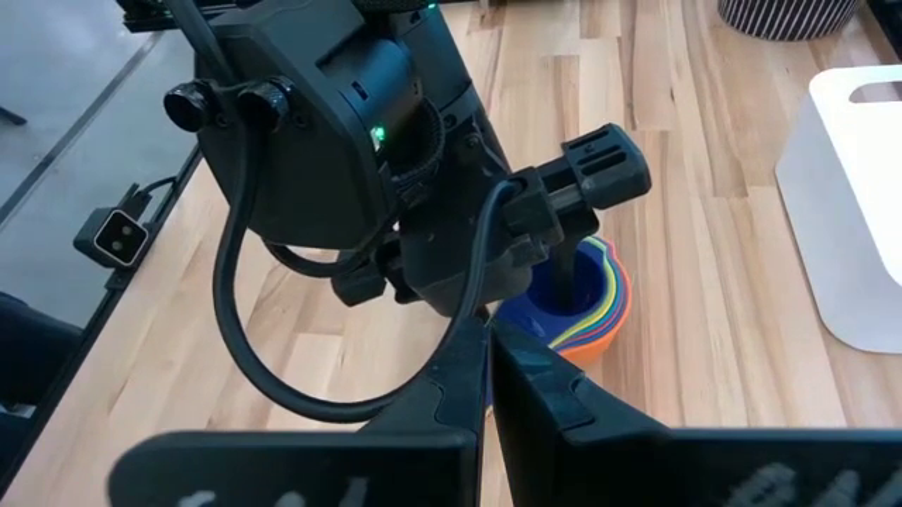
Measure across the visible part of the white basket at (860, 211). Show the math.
Actual size ≈ 19.7 cm
Opposite edges: (838, 68), (838, 338)
Apparent size = 338 − 68 = 270 px
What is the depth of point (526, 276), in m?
0.207
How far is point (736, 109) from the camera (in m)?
0.437
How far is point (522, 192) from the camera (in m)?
0.192
